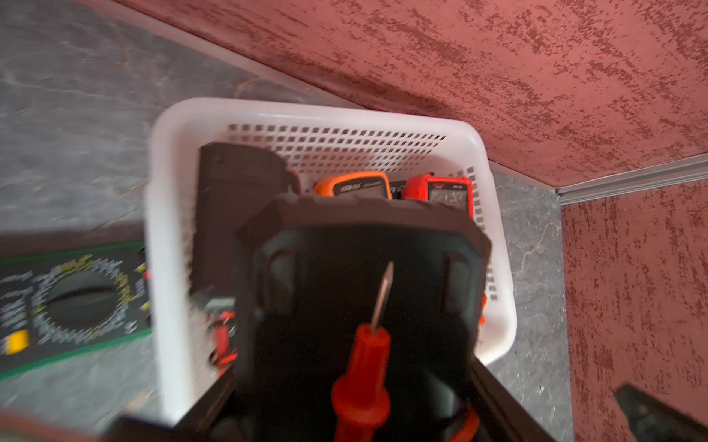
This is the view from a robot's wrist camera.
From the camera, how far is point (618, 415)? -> 49.3 centimeters
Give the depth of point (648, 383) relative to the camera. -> 46.5 centimeters
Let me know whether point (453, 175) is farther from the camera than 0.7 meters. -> No
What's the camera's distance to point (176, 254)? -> 17.2 centimeters
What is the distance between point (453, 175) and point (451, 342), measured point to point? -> 31.7 centimeters
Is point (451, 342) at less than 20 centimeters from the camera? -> Yes
